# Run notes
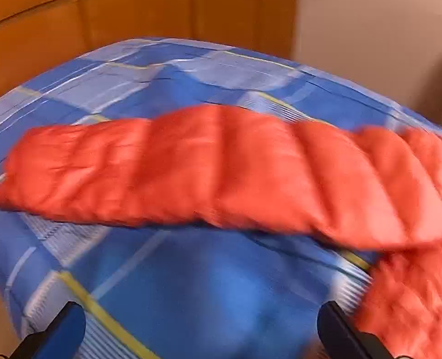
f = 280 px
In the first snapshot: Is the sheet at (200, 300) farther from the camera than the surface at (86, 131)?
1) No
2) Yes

1

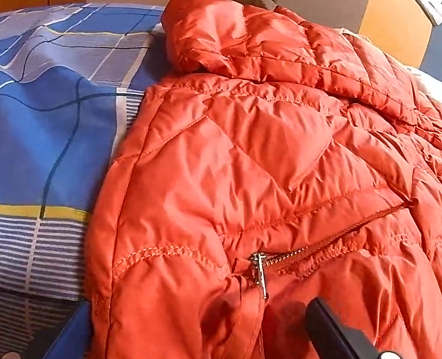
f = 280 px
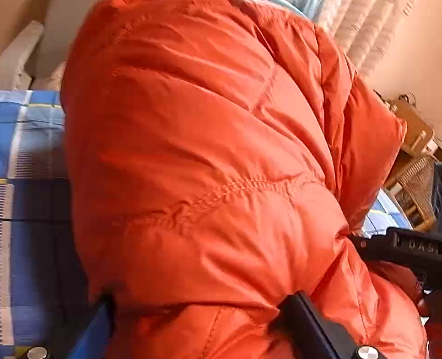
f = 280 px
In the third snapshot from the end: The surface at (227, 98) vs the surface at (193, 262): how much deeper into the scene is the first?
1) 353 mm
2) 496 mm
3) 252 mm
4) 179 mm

4

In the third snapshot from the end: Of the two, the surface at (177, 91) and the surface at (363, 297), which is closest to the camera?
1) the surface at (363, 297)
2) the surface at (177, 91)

1

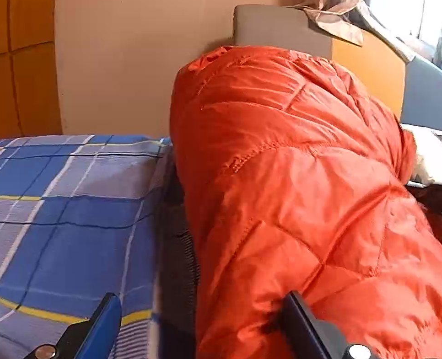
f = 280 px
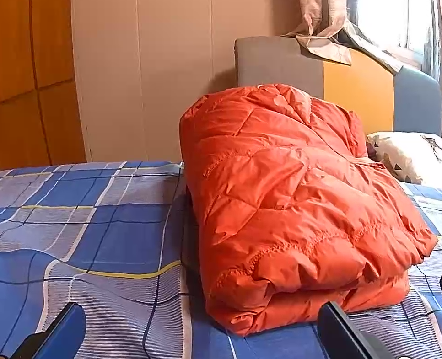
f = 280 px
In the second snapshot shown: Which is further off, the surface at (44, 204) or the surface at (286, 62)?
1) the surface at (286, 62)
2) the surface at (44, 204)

1

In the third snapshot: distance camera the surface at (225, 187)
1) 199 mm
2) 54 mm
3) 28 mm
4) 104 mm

4

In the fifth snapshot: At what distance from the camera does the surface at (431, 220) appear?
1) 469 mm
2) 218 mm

1

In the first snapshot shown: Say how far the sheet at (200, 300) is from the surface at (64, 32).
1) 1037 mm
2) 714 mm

2

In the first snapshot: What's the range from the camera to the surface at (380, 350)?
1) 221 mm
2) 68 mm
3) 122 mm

2

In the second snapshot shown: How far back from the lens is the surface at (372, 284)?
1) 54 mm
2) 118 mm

2

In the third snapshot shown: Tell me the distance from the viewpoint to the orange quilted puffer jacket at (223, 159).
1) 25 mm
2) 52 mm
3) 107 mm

3

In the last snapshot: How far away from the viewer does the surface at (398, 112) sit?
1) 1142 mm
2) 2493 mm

1

